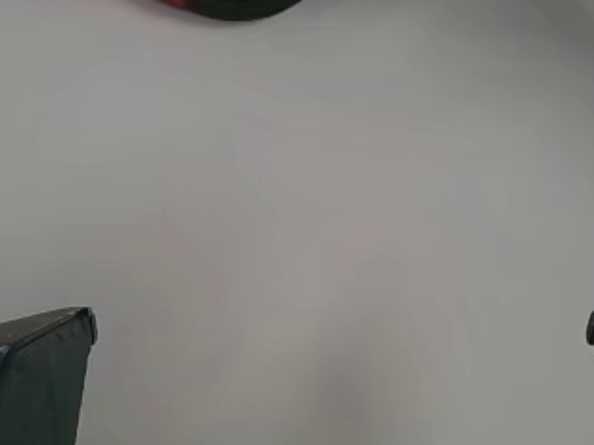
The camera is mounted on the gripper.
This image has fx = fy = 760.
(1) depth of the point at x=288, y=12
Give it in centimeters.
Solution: Around 28.8 cm
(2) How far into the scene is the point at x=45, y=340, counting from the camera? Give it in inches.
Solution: Around 3.3 in
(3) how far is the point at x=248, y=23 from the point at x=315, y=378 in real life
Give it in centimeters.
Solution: Around 14.7 cm
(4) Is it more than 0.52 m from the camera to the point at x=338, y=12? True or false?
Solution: False
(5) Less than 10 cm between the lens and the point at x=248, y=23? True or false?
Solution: False
